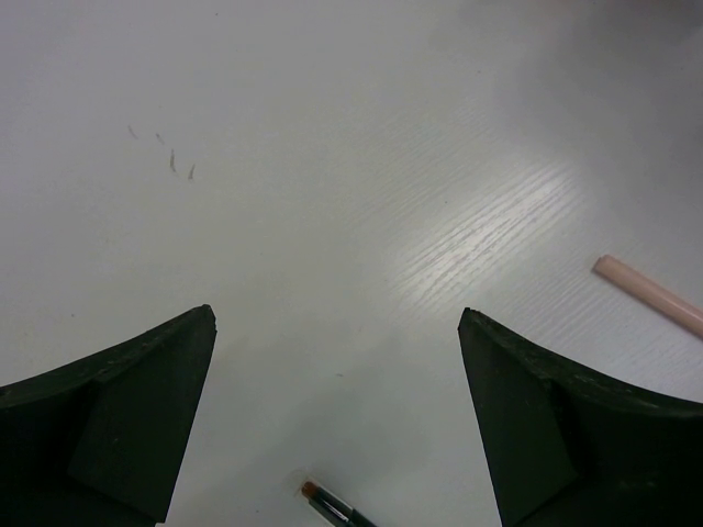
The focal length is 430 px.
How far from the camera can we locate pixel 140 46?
326 mm

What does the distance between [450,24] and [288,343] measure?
0.261m

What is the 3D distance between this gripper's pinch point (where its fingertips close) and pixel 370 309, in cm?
14.8

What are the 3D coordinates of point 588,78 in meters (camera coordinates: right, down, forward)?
(0.169, -0.135, 0.309)

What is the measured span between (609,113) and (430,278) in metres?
0.176

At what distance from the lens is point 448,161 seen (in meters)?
0.306

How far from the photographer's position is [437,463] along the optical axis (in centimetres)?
28.1

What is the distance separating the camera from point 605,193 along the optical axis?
11.74 inches

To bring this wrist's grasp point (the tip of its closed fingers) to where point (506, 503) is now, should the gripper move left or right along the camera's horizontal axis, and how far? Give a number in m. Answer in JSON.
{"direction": "right", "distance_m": 0.044}

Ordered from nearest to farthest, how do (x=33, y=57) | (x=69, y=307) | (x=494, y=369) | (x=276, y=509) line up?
1. (x=494, y=369)
2. (x=276, y=509)
3. (x=69, y=307)
4. (x=33, y=57)

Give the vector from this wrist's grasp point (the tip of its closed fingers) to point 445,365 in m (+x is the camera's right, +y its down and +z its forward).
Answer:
(0.067, 0.049, 0.140)

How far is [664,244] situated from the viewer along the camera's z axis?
292mm

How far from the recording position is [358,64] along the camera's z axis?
12.50 inches

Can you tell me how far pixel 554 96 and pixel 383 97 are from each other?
123mm

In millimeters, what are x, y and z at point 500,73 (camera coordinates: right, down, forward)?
(106, -140, 312)

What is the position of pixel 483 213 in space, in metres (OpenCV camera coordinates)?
(0.089, -0.035, 0.300)

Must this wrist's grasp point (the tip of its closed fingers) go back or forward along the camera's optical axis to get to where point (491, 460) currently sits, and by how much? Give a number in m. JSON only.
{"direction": "back", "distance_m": 0.033}

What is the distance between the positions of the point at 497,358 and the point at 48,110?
1.214 feet

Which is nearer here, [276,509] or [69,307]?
[276,509]

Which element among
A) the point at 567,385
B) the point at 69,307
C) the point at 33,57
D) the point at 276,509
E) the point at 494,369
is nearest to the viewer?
the point at 567,385

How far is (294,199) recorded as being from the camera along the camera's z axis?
1.007 feet

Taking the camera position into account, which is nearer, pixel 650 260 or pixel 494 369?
pixel 494 369

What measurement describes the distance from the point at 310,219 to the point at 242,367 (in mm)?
113

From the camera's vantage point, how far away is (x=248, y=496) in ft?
0.931

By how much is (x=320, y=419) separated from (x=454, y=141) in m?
0.215

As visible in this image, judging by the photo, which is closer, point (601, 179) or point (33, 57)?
point (601, 179)

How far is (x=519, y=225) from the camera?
0.978 feet
